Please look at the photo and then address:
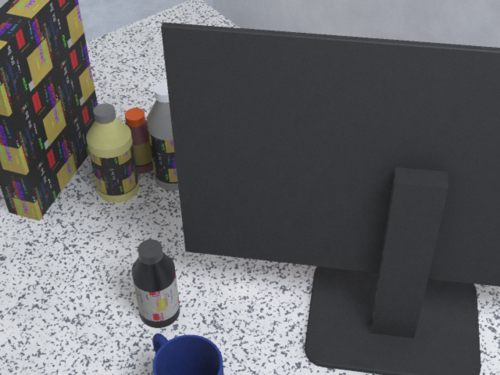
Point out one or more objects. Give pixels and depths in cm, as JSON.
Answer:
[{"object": "bottle", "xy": [155, 285], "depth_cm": 98.2}, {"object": "monitor", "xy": [347, 181], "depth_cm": 87.8}]

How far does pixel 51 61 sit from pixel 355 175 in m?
0.491

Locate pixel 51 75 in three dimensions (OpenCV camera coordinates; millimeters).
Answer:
(-280, -158, 1121)

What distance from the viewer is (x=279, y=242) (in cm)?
96.6

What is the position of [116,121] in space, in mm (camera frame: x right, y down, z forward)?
(-192, -94, 1136)

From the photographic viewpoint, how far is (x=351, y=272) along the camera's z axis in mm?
1093

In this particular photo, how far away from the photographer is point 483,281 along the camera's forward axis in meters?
0.958

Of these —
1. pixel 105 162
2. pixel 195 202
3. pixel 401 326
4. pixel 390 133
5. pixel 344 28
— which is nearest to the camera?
pixel 390 133

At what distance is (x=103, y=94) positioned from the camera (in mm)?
1401

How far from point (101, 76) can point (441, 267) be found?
75.9cm

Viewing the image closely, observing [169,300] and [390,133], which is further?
[169,300]

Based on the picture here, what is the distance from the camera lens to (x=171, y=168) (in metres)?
1.193

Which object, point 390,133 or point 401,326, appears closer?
point 390,133

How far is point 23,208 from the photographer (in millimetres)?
1177

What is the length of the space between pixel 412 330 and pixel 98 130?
0.512 metres

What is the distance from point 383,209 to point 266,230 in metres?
0.146

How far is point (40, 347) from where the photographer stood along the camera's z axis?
3.365 ft

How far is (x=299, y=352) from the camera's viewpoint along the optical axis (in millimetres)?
1014
